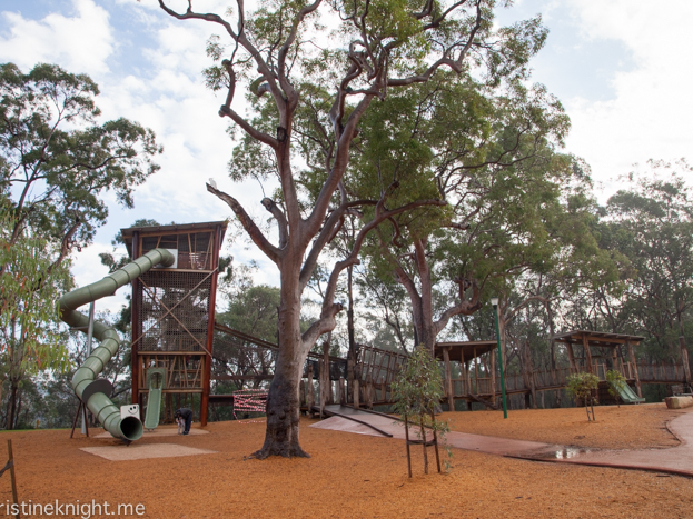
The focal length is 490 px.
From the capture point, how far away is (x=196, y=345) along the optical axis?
58.7 feet

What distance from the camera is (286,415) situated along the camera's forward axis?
32.7ft

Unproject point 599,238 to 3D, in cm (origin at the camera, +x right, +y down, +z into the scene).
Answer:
(1617, -135, 3170)

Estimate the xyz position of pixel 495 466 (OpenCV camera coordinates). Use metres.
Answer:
(2.47, 3.42, 8.16)

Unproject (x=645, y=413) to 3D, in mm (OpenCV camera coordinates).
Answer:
(8468, 4377, 14026)

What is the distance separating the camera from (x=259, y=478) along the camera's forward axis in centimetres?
795

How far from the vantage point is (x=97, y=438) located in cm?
1500

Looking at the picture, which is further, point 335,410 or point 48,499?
point 335,410

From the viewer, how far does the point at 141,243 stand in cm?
1843

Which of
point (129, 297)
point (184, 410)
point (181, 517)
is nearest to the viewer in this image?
point (181, 517)

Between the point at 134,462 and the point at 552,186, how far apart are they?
1854 cm

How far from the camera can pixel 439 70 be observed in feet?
47.4

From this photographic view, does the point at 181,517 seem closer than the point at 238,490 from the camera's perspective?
Yes

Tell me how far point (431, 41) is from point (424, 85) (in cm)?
155

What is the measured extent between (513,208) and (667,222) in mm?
21374

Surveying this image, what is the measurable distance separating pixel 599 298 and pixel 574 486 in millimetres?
32793

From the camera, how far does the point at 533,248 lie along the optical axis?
758 inches

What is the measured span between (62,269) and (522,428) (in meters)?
12.0

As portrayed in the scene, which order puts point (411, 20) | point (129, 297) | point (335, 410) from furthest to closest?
1. point (129, 297)
2. point (335, 410)
3. point (411, 20)

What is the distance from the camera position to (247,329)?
3228 cm

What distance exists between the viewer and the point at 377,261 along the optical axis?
61.7 ft

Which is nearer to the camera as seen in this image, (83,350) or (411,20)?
(411,20)

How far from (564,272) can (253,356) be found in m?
20.2
